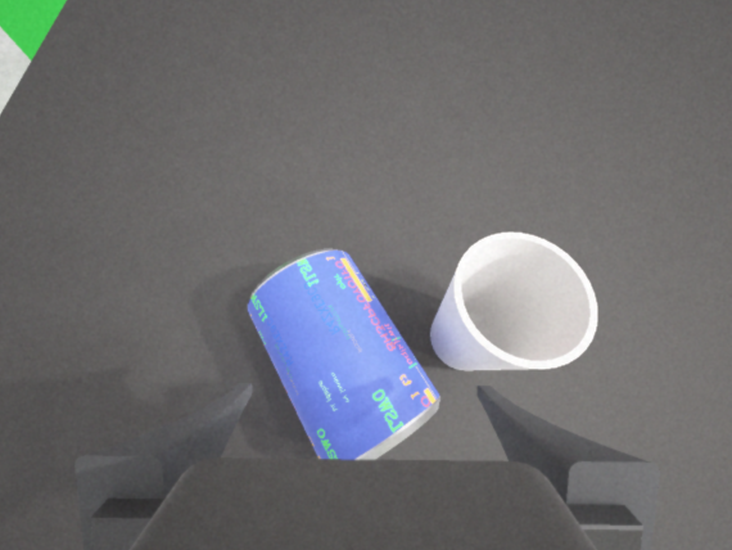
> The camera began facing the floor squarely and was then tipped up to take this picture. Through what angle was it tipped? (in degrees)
21
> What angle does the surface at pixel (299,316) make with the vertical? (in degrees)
73
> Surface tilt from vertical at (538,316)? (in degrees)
6
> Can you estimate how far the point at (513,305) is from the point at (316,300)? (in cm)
12.5
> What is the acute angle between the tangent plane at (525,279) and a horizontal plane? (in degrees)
84
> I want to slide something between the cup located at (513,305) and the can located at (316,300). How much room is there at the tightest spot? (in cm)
2.0
